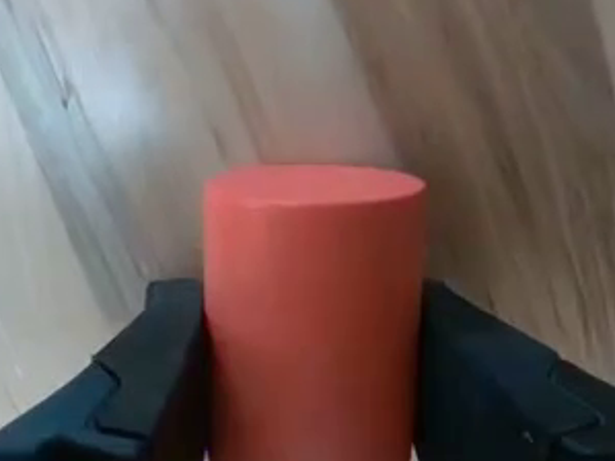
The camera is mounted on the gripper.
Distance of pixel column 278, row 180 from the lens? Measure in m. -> about 0.087 m
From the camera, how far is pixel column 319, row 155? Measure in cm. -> about 9.5 cm
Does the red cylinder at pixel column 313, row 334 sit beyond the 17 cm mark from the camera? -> no
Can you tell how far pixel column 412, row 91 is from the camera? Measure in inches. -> about 3.7 in
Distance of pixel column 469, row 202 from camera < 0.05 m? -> no
